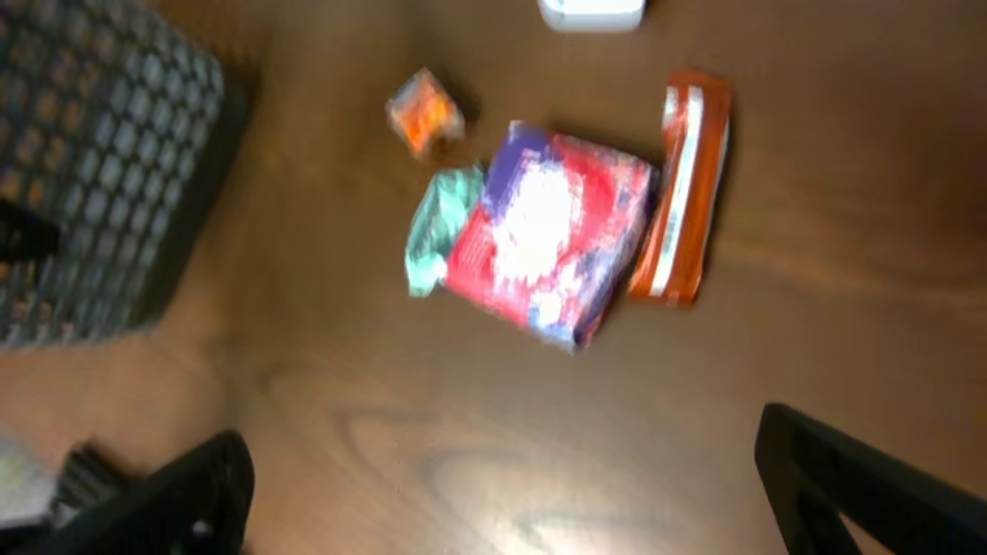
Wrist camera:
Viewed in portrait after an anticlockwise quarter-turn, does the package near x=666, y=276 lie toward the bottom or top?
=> top
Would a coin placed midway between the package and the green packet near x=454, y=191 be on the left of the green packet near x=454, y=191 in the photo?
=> no
